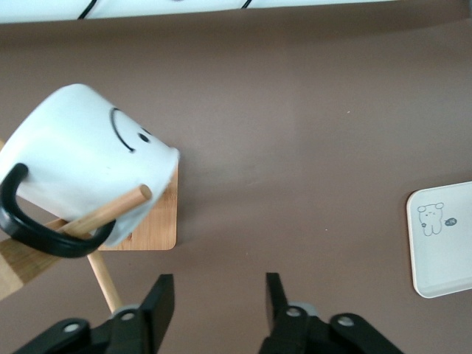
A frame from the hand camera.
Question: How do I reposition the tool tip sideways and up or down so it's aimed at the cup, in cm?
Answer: 7.8 to the left and 7.7 up

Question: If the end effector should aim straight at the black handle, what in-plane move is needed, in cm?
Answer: 9.4 to the left and 4.4 up

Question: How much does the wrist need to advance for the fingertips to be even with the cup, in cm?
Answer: 0.7

